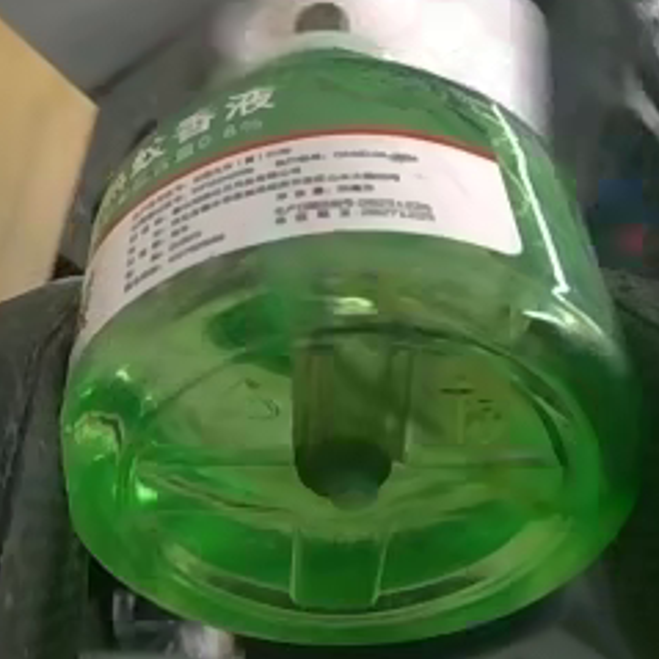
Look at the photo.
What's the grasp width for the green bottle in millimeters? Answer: 39 millimeters
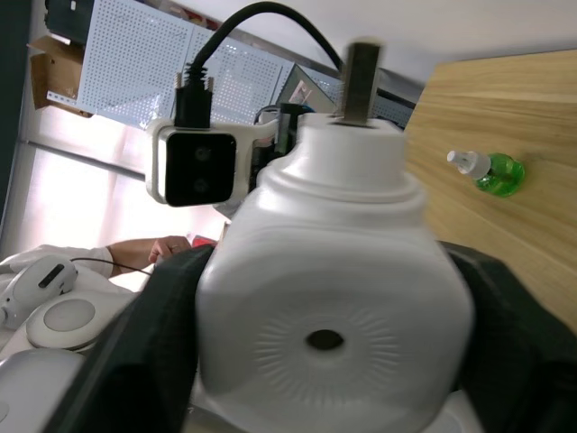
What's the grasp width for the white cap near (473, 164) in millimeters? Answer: 25 millimeters
